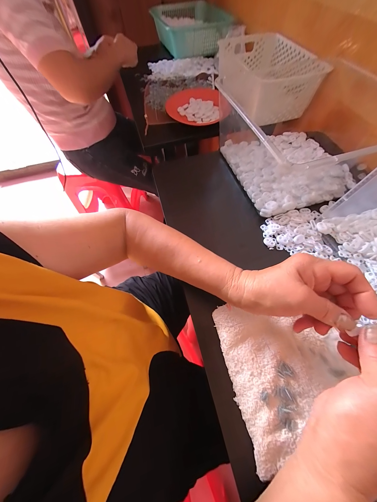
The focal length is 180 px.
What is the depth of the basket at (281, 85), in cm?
56.0
